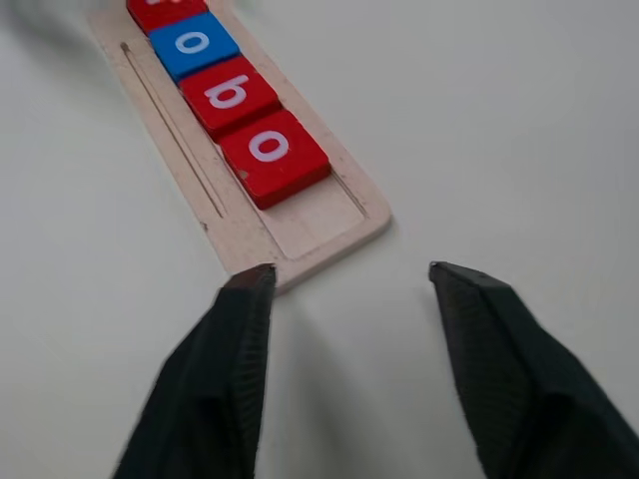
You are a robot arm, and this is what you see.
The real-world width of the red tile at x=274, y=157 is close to 3 cm.
